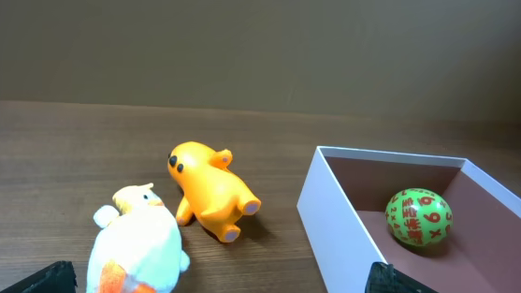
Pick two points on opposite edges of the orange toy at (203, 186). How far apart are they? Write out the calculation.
True size ~ 13.0 cm
Opposite edges: (178, 145), (235, 238)
Size in pixels = sqrt((235 - 178)**2 + (238 - 145)**2) = 109 px
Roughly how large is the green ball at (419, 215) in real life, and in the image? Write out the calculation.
True size ~ 6.3 cm
Opposite edges: (419, 188), (419, 245)
Size in pixels = 245 - 188 = 57 px
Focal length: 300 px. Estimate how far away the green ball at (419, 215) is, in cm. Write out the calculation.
Depth = focal length * true size / size in pixels = 300 * 6.3 / 57 = 33.2 cm
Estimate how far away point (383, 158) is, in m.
0.352
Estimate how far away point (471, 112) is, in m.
0.738
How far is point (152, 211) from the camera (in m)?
0.265
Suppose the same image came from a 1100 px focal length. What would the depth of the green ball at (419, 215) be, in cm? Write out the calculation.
Depth = focal length * true size / size in pixels = 1100 * 6.3 / 57 = 121.6 cm
